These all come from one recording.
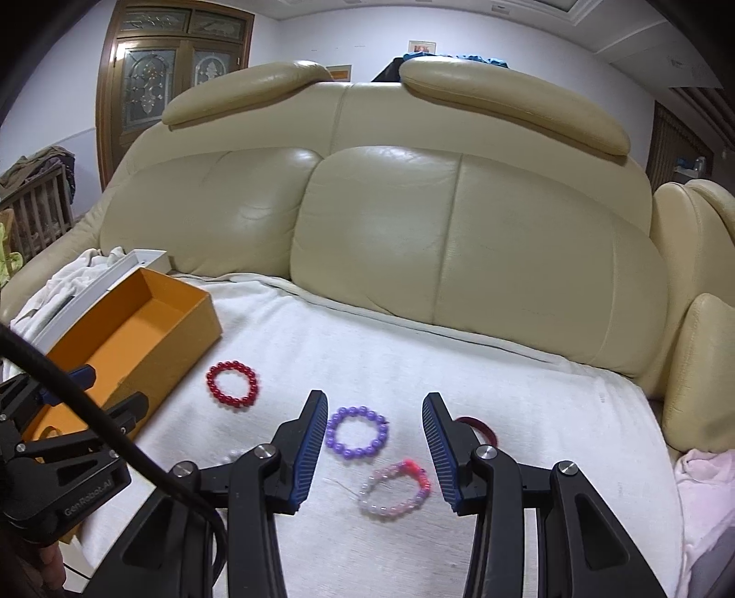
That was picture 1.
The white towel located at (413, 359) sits 321 mm from the camera.
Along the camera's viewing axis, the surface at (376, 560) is 151 mm out.
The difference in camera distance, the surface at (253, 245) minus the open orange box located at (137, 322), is 116 mm.
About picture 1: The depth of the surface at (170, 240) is 436 mm.
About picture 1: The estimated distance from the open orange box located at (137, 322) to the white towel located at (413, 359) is 403 mm.
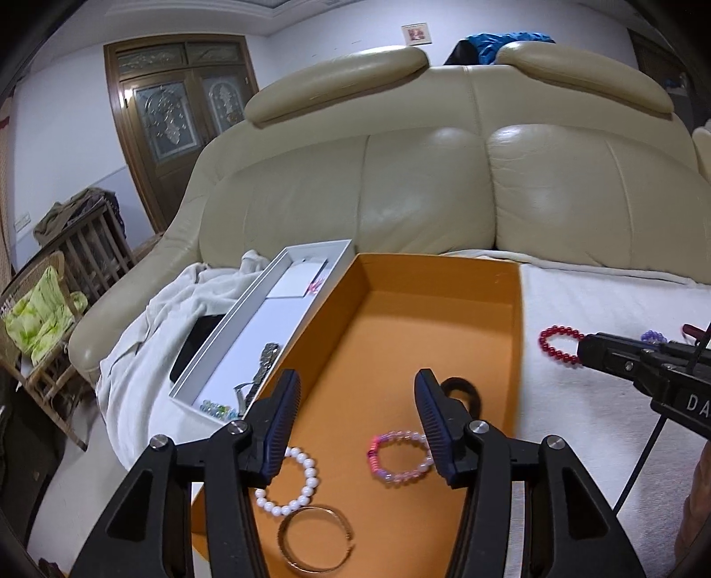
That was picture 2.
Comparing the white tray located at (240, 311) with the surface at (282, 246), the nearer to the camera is the white tray located at (240, 311).
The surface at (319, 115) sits 547 mm from the camera.
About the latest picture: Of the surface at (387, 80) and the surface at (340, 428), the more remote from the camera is the surface at (387, 80).
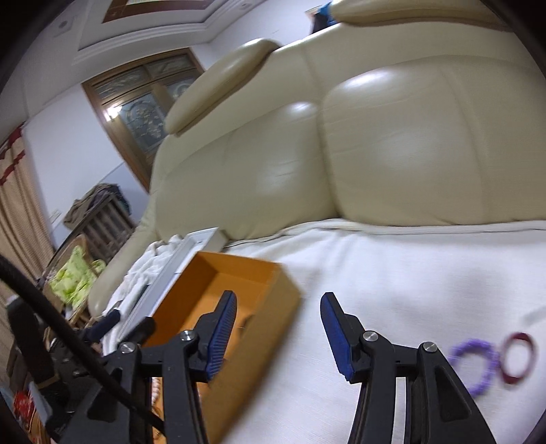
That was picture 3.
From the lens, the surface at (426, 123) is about 191 mm away.
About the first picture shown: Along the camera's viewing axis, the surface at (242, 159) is 457 mm out.
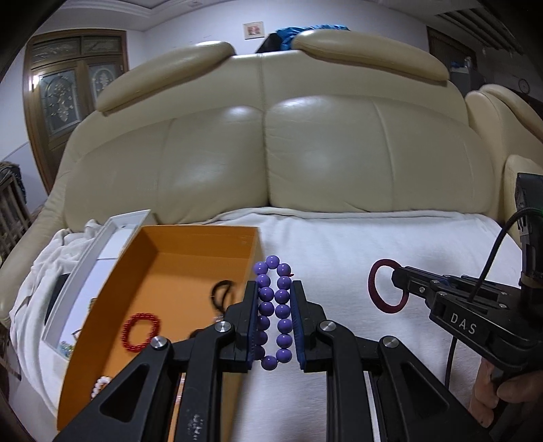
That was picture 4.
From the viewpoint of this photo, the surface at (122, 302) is 234 mm away.
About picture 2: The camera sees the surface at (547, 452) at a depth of 56 mm.
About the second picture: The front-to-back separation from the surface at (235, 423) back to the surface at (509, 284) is 196 mm.
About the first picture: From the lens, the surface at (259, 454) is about 75 mm away.
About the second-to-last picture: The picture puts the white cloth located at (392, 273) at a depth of 216 mm.
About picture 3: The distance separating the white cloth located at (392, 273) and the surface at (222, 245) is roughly 351 mm.
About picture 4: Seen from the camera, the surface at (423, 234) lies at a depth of 307 mm.
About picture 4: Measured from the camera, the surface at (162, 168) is 399 mm away.
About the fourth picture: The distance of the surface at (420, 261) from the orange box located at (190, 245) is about 354 mm.
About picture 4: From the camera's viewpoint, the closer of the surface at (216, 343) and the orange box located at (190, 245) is the surface at (216, 343).
